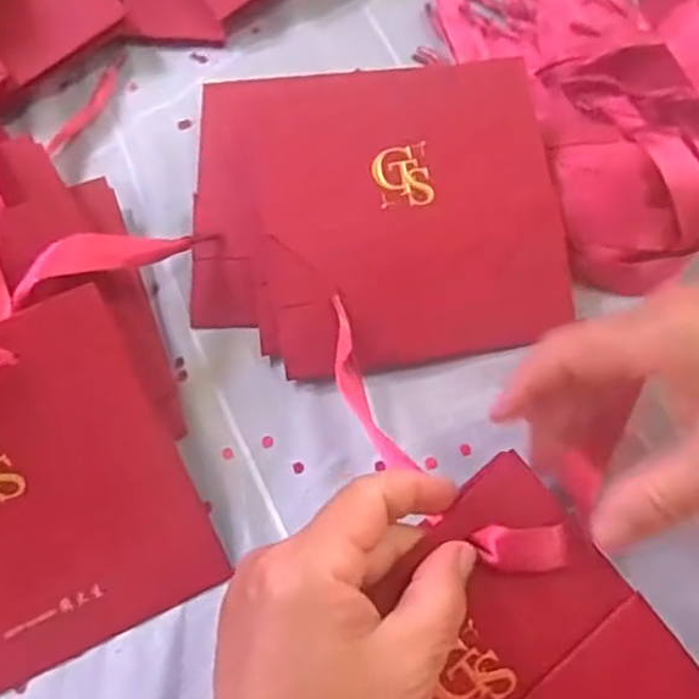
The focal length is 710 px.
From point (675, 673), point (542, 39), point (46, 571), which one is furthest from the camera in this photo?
point (542, 39)

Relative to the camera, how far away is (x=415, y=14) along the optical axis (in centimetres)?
41.7

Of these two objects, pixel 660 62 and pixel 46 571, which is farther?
pixel 660 62

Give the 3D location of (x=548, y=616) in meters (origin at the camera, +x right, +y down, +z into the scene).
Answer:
(0.076, 0.101, 0.272)

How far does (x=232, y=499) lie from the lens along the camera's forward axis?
0.32 m

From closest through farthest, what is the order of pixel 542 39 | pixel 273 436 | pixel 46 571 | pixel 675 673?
pixel 675 673 → pixel 46 571 → pixel 273 436 → pixel 542 39

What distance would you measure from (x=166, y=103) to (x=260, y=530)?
246mm

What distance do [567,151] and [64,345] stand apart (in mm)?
248

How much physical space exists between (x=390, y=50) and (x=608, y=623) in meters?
0.32

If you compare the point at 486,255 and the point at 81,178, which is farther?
the point at 81,178

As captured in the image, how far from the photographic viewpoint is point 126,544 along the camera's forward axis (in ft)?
1.01

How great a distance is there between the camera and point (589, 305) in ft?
1.12

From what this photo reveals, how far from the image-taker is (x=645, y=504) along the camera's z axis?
0.24 m

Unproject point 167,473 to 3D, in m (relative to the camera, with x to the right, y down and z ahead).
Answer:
(-0.076, 0.052, 0.309)

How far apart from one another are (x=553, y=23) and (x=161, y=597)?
35.3 cm

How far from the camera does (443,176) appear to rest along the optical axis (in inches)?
13.24

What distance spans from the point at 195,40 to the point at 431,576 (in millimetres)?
330

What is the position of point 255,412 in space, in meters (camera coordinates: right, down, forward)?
(-0.043, 0.029, 0.339)

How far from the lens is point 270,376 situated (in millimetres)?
345

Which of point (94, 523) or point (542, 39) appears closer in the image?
point (94, 523)

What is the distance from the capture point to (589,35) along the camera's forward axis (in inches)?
14.99

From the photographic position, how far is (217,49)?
41.9 centimetres

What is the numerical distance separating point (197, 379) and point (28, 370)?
0.262 feet
